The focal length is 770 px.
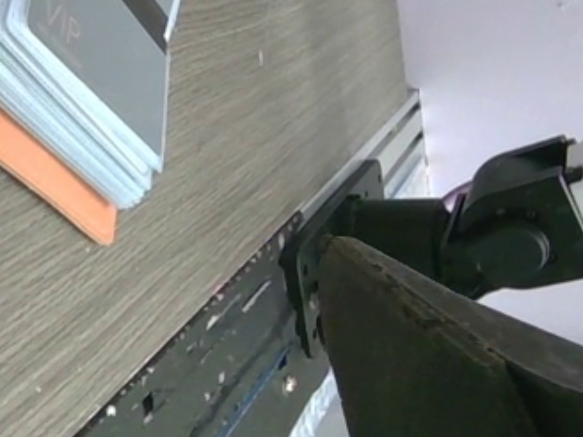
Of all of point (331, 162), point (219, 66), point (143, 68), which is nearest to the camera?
point (143, 68)

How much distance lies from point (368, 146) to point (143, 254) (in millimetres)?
350

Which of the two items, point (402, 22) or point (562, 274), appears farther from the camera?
point (402, 22)

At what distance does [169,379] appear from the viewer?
327mm

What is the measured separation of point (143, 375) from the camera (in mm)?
306

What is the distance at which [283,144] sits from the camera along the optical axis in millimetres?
454

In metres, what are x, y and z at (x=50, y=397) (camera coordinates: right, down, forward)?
(-0.080, 0.060, 0.250)

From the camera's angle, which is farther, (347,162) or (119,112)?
(347,162)

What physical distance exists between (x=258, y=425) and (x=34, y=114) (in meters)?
0.236

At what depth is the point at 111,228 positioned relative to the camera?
278 mm

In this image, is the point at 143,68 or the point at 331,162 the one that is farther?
the point at 331,162

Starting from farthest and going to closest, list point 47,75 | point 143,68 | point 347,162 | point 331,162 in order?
point 347,162 > point 331,162 > point 143,68 > point 47,75

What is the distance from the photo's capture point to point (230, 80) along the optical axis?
388mm

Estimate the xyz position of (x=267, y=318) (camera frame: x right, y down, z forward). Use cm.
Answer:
(-1.5, 5.4, 43.0)

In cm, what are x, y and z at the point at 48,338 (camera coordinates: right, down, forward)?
(-8.0, 4.1, 24.9)

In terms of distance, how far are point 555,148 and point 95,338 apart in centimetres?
31.2

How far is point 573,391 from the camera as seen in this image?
81 mm

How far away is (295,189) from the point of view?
47.4 centimetres

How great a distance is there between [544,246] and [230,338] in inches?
7.21

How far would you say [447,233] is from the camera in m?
0.490

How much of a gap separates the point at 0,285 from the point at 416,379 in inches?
6.14

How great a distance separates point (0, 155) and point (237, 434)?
0.213m

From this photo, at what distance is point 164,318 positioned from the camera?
32.4 centimetres
